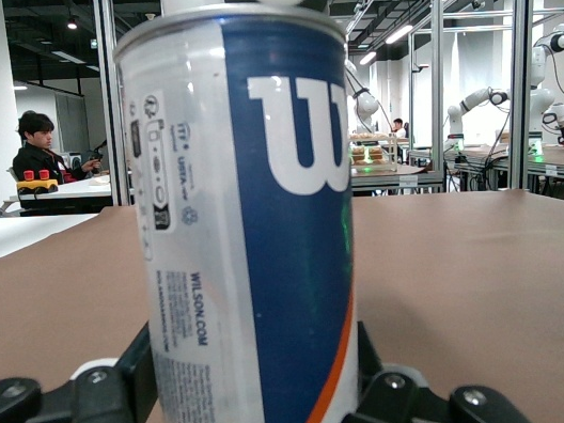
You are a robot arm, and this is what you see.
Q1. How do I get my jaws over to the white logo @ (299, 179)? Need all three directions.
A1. 15 millimetres to the right; 71 millimetres up; 52 millimetres back.

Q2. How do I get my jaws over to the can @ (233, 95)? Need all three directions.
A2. 2 millimetres to the left; 92 millimetres up; 57 millimetres back.

